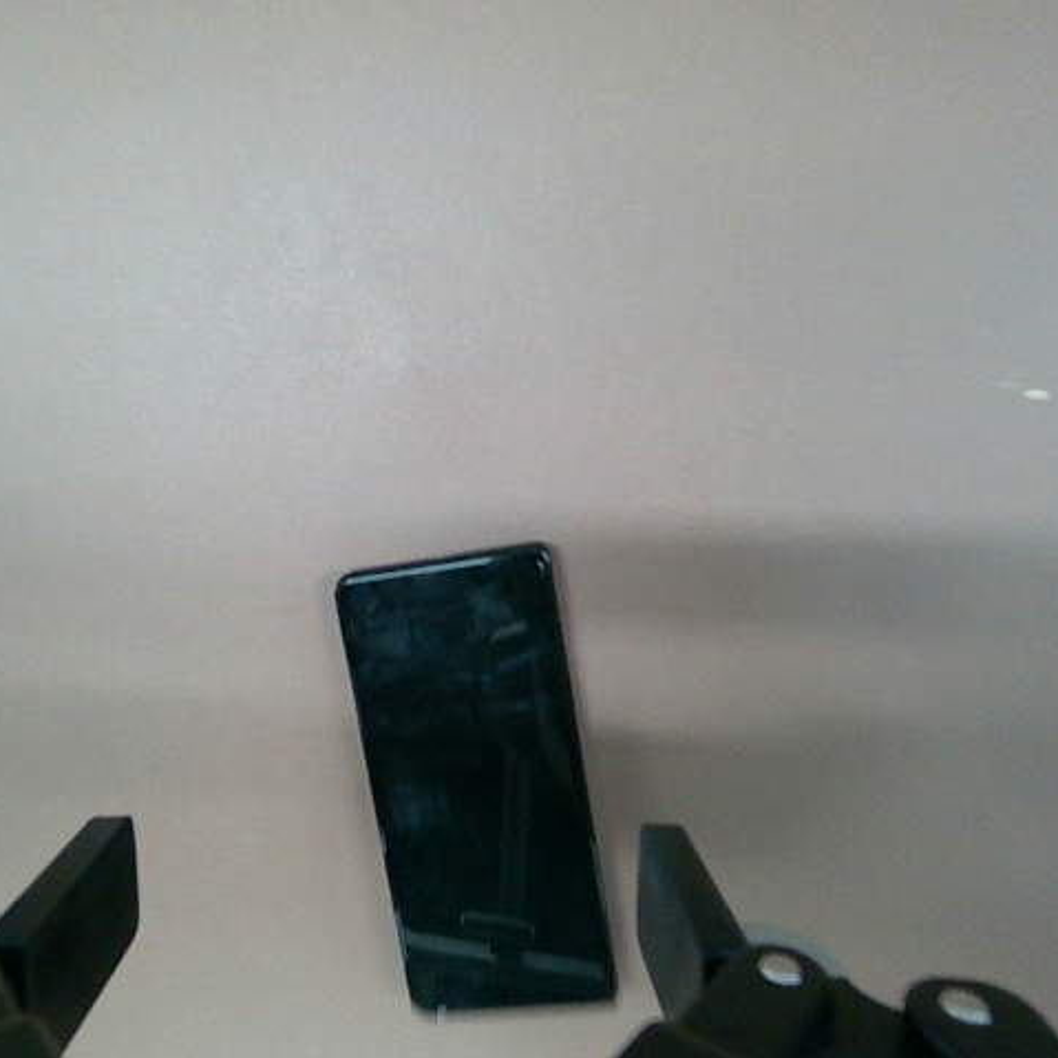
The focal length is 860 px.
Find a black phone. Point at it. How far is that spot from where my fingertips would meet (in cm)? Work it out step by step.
Where the fingertips would meet: at (395, 844), depth ≈ 16.4 cm
Black phone: at (453, 641), depth ≈ 27.9 cm
Ahead = object depth - fingertip depth = 27.9 - 16.4 = 11.5 cm
Right of the fingertips ≈ 1.1 cm
Down from the fingertips ≈ -2.5 cm
Distance = √(ahead² + right² + down²) = √(11.5² + 1.1² + (-2.5)²) = 11.8 cm
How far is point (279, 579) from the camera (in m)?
0.294
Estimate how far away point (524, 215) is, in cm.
26.9
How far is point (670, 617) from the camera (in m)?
0.279
